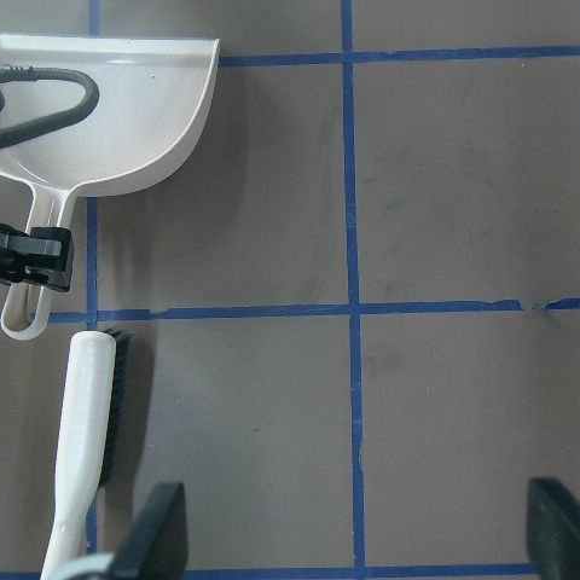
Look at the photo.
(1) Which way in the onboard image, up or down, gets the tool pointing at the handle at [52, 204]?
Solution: up
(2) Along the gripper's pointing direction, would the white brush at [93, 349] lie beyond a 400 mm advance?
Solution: no
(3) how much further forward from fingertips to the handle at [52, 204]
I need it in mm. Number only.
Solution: 325
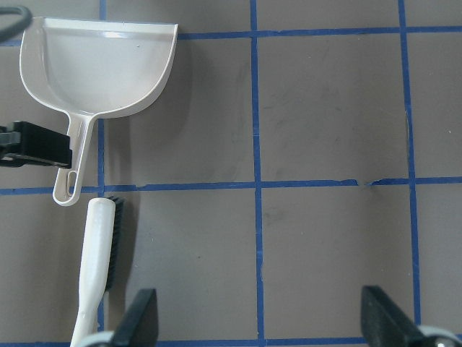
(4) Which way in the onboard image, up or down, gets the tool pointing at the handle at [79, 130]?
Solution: up
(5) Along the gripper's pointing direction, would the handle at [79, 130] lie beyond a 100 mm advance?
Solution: yes
